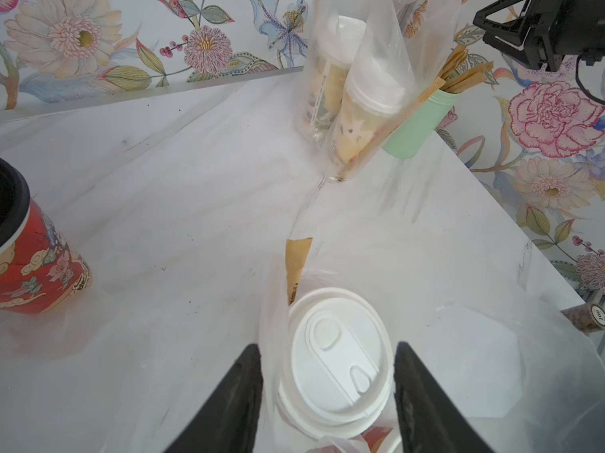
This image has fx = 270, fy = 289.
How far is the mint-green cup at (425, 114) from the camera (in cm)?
47.8
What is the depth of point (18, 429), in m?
0.241
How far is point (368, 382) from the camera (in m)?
0.180
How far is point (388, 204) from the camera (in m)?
0.496
